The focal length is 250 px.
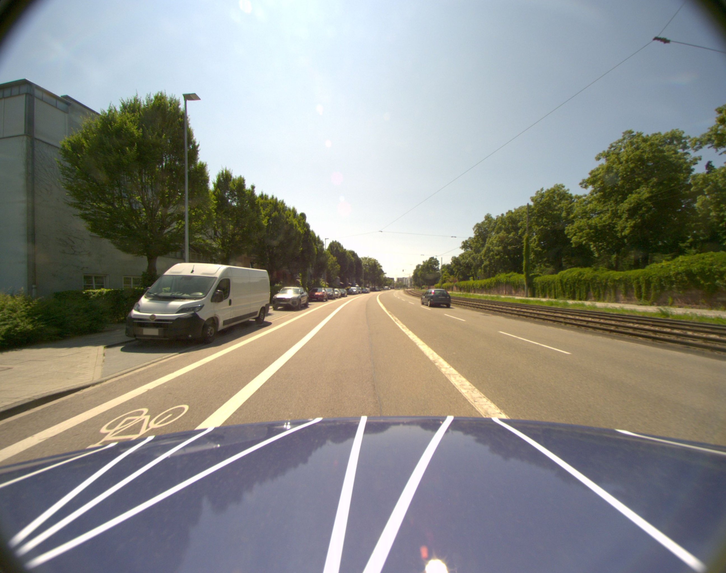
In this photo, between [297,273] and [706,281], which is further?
[297,273]

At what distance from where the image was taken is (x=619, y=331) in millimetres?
8659

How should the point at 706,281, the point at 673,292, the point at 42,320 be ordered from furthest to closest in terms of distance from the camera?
1. the point at 673,292
2. the point at 706,281
3. the point at 42,320

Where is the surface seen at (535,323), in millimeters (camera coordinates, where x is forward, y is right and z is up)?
(10489, 7036, -1413)

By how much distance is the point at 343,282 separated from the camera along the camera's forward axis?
78.1 metres

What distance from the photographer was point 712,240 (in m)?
25.1

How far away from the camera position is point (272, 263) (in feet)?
86.9

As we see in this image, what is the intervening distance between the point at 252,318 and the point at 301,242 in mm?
17369

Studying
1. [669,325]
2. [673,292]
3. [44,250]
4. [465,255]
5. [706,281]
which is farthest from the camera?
[465,255]

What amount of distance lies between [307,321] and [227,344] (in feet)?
16.6

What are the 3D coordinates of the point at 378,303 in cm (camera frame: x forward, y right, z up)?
(2067, 114, -117)

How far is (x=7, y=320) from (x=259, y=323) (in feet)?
21.5

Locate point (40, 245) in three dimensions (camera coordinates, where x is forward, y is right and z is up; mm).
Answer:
(12138, -15408, 2103)

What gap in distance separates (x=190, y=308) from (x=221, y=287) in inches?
48.6

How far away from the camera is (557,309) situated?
605 inches

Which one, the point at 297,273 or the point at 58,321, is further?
the point at 297,273

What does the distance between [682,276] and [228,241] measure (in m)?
28.3

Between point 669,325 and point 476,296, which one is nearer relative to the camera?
point 669,325

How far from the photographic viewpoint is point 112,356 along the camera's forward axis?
6360mm

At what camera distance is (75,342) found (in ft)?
24.7

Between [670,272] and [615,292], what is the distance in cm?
472

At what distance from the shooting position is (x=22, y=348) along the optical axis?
6523 millimetres

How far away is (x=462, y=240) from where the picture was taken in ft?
227
